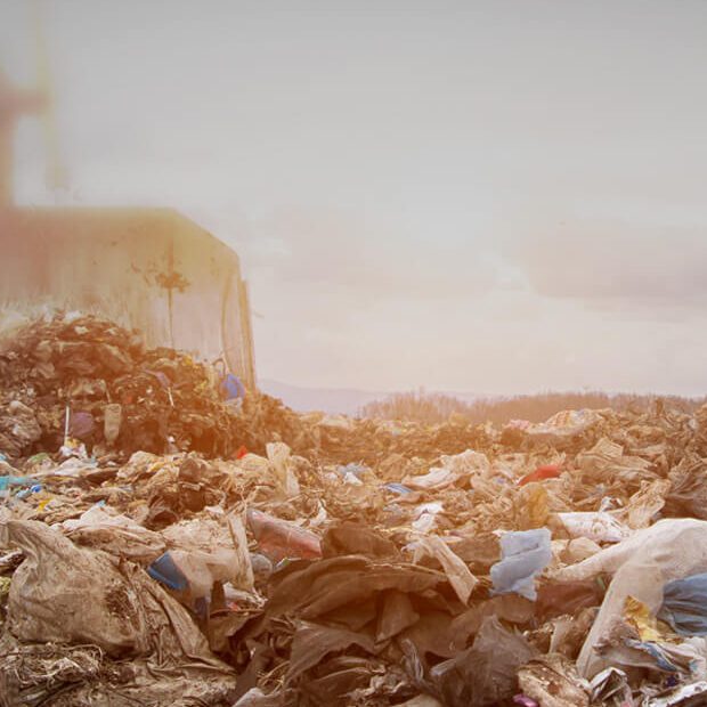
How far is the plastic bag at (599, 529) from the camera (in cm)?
464.5
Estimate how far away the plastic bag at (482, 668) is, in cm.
294.3
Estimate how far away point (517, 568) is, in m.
3.598
